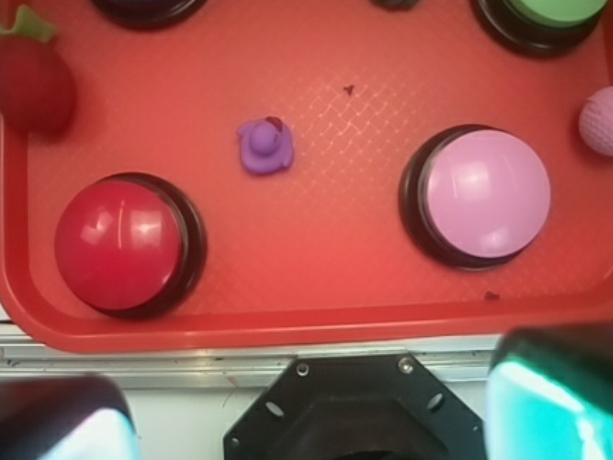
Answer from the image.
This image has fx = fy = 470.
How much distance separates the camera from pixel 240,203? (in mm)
Estimated at 291 millimeters.

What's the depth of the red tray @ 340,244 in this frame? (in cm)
Estimated at 29.0 centimeters.

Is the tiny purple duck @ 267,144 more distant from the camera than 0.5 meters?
No.

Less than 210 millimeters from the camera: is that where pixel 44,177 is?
No.

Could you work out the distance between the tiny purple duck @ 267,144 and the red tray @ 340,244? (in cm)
Close to 7.6 centimeters.

